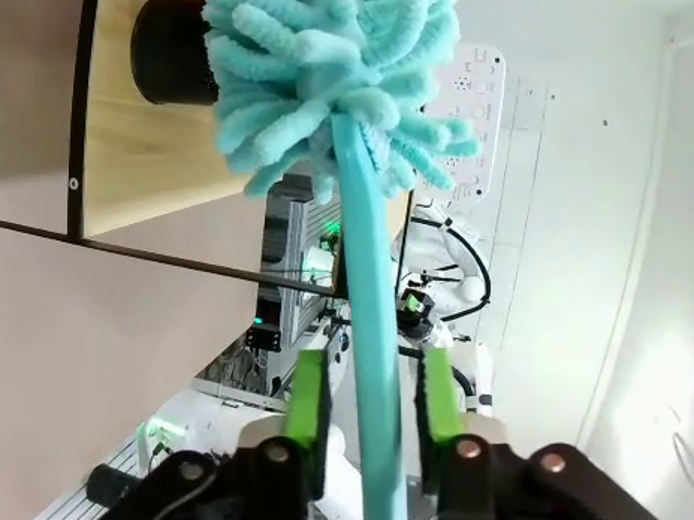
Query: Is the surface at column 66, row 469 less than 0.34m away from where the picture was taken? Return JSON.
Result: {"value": false}
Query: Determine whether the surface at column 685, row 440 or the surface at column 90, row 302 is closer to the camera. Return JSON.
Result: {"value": "surface at column 90, row 302"}
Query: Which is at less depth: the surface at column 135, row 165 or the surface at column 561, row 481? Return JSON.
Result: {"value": "surface at column 561, row 481"}
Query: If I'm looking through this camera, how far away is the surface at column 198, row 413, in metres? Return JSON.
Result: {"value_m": 1.031}
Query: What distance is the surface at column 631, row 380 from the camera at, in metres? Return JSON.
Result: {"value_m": 3.011}
